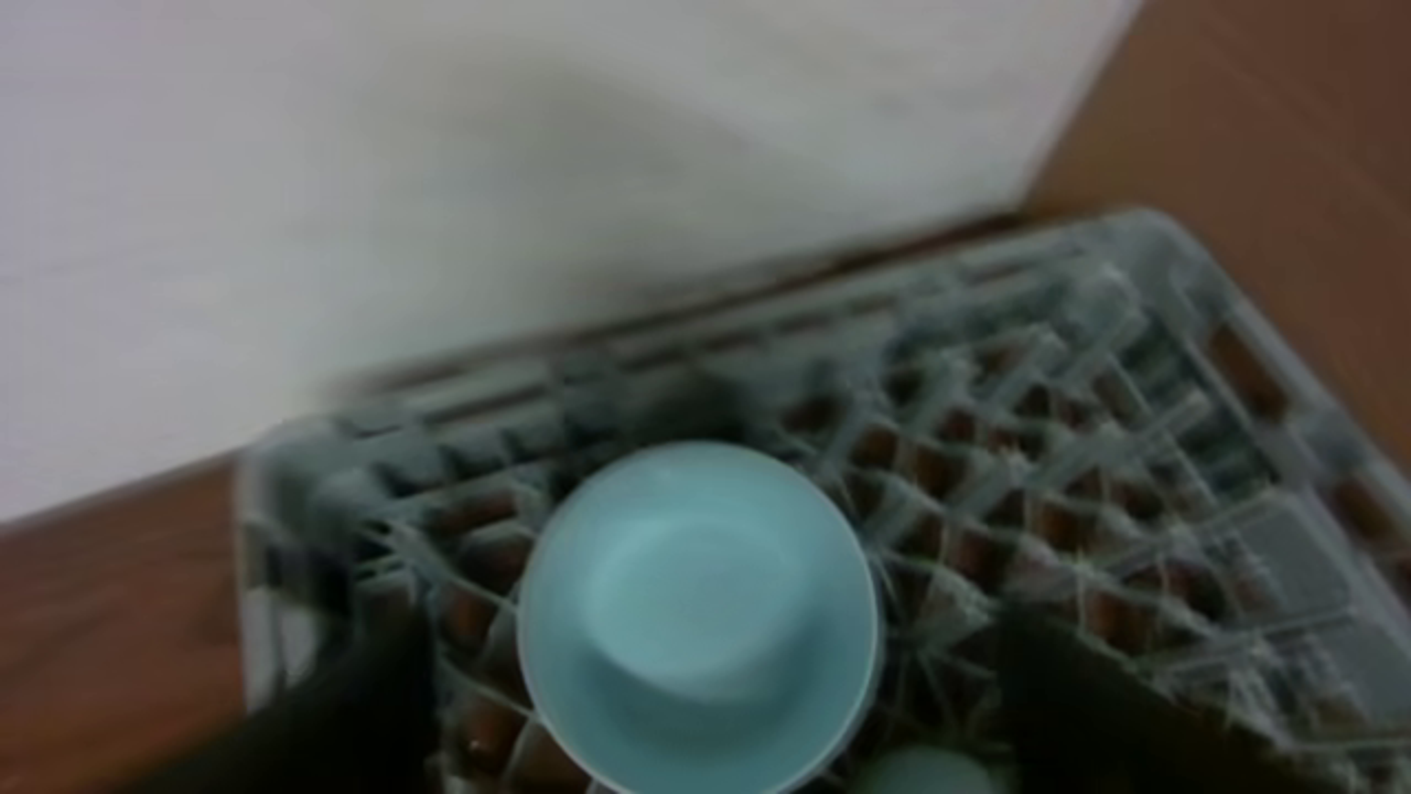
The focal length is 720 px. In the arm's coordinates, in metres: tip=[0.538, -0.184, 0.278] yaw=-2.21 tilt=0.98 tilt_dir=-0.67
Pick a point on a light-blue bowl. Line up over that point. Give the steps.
Light-blue bowl: at (702, 620)
Where the gripper would land: (671, 760)
Offset right in the image ≈ 0.011 m
Offset up in the image ≈ 0.048 m
Image right, in the arm's axes = (cos(yaw), sin(yaw)) = (cos(-2.21), sin(-2.21)) = (-0.597, -0.803)
Image up, in the arm's axes = (-sin(yaw), cos(yaw)) = (0.803, -0.597)
Move = offset right * image right + offset up * image up = 0.011 * (-0.597, -0.803) + 0.048 * (0.803, -0.597) = (0.032, -0.037) m
Target = tip + move = (0.538, -0.184) + (0.032, -0.037) = (0.570, -0.221) m
Distance to move = sqrt(0.032^2 + (-0.037)^2) = 0.049 m
Lined up already (within 0.02 m)? 0.049 >= 0.02, so no
